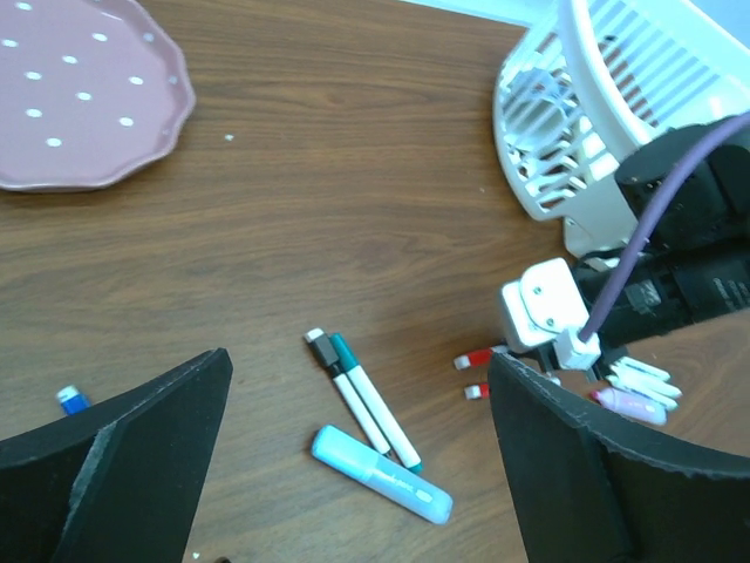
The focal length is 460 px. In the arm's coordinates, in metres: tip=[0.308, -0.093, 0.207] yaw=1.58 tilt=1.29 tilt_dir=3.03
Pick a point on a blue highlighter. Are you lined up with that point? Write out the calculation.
Blue highlighter: at (342, 452)
Going straight down, the gripper lands at: (249, 429)
Gap right in the image: about 0.063 m
Gap up in the image: about -0.014 m
Image right, in the arm's axes = (cos(yaw), sin(yaw)) = (cos(1.58), sin(1.58)) = (-0.009, 1.000)
Image up, in the arm's axes = (-sin(yaw), cos(yaw)) = (-1.000, -0.009)
Move = gap right * image right + gap up * image up = 0.063 * (-0.009, 1.000) + (-0.014) * (-1.000, -0.009) = (0.013, 0.063) m
Goal = tip + move = (0.308, -0.093) + (0.013, 0.063) = (0.321, -0.030) m
Distance to move = sqrt(0.013^2 + 0.063^2) = 0.064 m
Lined up (within 0.02 m)? 0.064 >= 0.02, so no
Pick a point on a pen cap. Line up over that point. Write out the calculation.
Pen cap: at (349, 363)
Going straight down, the gripper lands at: (249, 429)
Gap right in the image: about 0.068 m
Gap up in the image: about 0.051 m
Image right, in the arm's axes = (cos(yaw), sin(yaw)) = (cos(1.58), sin(1.58)) = (-0.009, 1.000)
Image up, in the arm's axes = (-sin(yaw), cos(yaw)) = (-1.000, -0.009)
Move = gap right * image right + gap up * image up = 0.068 * (-0.009, 1.000) + 0.051 * (-1.000, -0.009) = (-0.052, 0.068) m
Goal = tip + move = (0.308, -0.093) + (-0.052, 0.068) = (0.256, -0.025) m
Distance to move = sqrt((-0.052)^2 + 0.068^2) = 0.086 m
Already lined up (within 0.02 m)? 0.086 >= 0.02, so no
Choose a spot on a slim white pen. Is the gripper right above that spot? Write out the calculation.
Slim white pen: at (319, 340)
Going straight down, the gripper lands at: (249, 429)
Gap right in the image: about 0.043 m
Gap up in the image: about 0.065 m
Image right, in the arm's axes = (cos(yaw), sin(yaw)) = (cos(1.58), sin(1.58)) = (-0.009, 1.000)
Image up, in the arm's axes = (-sin(yaw), cos(yaw)) = (-1.000, -0.009)
Move = gap right * image right + gap up * image up = 0.043 * (-0.009, 1.000) + 0.065 * (-1.000, -0.009) = (-0.065, 0.042) m
Goal = tip + move = (0.308, -0.093) + (-0.065, 0.042) = (0.243, -0.051) m
Distance to move = sqrt((-0.065)^2 + 0.042^2) = 0.077 m
Lined up (within 0.02 m)? 0.077 >= 0.02, so no
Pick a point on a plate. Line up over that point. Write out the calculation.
Plate: at (97, 96)
Going straight down, the gripper lands at: (249, 429)
Gap right in the image: about -0.141 m
Gap up in the image: about 0.227 m
Image right, in the arm's axes = (cos(yaw), sin(yaw)) = (cos(1.58), sin(1.58)) = (-0.009, 1.000)
Image up, in the arm's axes = (-sin(yaw), cos(yaw)) = (-1.000, -0.009)
Move = gap right * image right + gap up * image up = -0.141 * (-0.009, 1.000) + 0.227 * (-1.000, -0.009) = (-0.226, -0.143) m
Goal = tip + move = (0.308, -0.093) + (-0.226, -0.143) = (0.082, -0.236) m
Distance to move = sqrt((-0.226)^2 + (-0.143)^2) = 0.267 m
Already lined up (within 0.02 m)? 0.267 >= 0.02, so no
